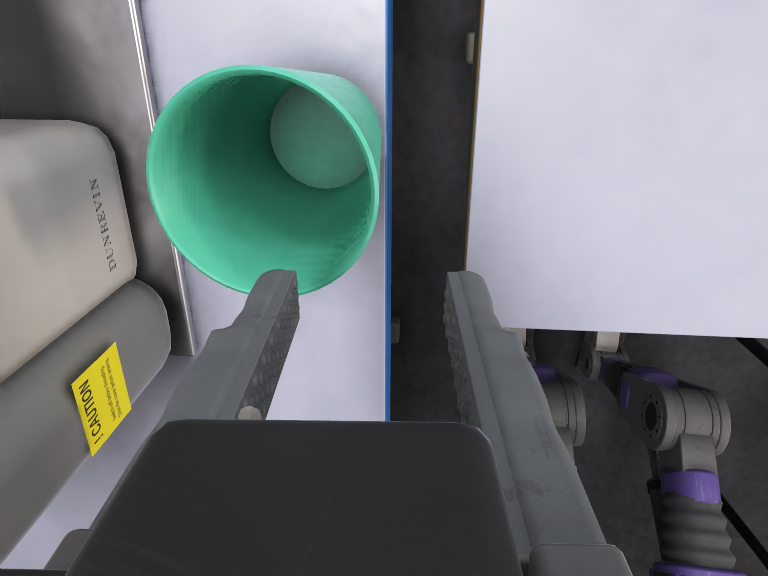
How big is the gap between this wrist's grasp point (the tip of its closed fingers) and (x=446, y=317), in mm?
26

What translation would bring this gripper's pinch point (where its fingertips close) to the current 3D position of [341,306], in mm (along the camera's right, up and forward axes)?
(-26, -11, 210)

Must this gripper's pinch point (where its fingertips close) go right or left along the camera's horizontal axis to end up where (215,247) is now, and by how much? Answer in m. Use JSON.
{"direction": "left", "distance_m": 0.071}

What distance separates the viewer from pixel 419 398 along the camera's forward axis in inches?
52.34

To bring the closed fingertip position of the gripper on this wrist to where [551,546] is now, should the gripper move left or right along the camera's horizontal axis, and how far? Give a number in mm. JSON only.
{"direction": "right", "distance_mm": 26}

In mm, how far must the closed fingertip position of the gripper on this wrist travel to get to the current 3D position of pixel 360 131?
67

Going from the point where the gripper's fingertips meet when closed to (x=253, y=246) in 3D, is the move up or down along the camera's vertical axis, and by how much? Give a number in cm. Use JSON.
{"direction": "up", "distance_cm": 2.2}

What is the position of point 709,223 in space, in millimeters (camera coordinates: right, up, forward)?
(198, 39, 333)

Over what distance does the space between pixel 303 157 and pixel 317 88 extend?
0.466ft

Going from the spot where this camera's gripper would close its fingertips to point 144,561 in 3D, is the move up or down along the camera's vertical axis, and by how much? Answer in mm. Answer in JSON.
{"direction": "down", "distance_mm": 16}

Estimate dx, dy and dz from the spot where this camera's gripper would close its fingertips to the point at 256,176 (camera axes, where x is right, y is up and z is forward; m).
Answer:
(-0.067, 0.064, 0.135)

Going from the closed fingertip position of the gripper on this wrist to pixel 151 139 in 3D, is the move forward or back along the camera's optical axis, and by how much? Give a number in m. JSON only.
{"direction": "forward", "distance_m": 0.038}

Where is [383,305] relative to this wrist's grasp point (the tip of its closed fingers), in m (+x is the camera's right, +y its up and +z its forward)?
(0.003, -0.010, 0.207)

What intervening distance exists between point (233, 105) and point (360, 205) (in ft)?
0.248

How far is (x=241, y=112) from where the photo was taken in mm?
275

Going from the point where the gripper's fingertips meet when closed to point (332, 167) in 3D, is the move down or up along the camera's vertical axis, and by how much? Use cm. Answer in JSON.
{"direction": "up", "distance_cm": 7.6}

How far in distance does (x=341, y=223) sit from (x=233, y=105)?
75 millimetres

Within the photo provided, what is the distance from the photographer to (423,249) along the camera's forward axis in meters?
1.165

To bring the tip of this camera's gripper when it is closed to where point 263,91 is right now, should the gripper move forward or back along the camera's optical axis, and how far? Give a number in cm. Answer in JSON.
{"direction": "forward", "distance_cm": 10.8}

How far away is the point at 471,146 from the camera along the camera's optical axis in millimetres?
329
